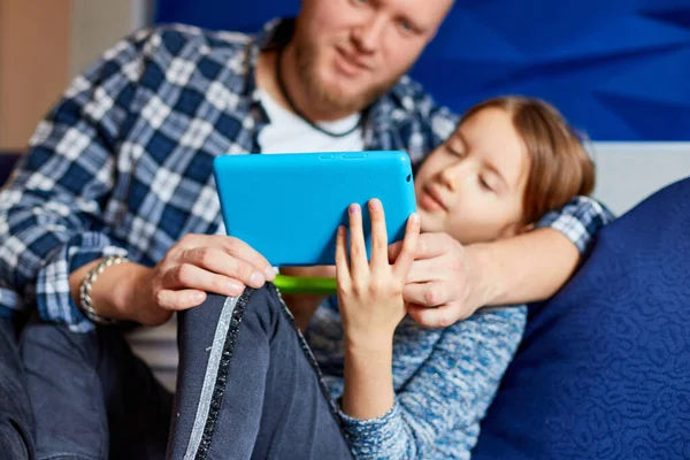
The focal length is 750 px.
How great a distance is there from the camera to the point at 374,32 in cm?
138

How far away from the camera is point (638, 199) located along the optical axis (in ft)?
5.20

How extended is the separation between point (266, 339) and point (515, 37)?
1.18 meters

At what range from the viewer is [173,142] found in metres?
1.41

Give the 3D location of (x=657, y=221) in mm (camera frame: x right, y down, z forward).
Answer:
(446, -12, 1073)

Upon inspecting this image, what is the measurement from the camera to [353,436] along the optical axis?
0.94 m

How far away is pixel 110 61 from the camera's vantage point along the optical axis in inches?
57.0

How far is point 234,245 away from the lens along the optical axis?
2.95ft

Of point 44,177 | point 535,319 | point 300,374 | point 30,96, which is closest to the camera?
point 300,374

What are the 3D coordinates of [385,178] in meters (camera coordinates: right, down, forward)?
(0.05, -0.06, 0.84)

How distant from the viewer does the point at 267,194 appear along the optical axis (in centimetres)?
88

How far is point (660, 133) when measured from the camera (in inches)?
63.1

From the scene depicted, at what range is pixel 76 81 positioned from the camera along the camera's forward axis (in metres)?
1.42

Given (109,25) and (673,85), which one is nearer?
(673,85)

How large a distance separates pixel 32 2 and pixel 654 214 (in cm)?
259

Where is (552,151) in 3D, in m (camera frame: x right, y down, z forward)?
(0.33, -0.13, 1.21)

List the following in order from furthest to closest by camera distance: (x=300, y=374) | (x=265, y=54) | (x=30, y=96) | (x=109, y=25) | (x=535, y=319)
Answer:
(x=30, y=96), (x=109, y=25), (x=265, y=54), (x=535, y=319), (x=300, y=374)

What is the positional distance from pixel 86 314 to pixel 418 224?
56 centimetres

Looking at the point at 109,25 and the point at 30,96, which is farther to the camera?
the point at 30,96

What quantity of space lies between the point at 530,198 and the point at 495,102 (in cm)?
18

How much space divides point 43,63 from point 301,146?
1.82 metres

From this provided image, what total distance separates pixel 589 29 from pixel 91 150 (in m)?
1.09

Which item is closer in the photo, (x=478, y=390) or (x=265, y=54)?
(x=478, y=390)
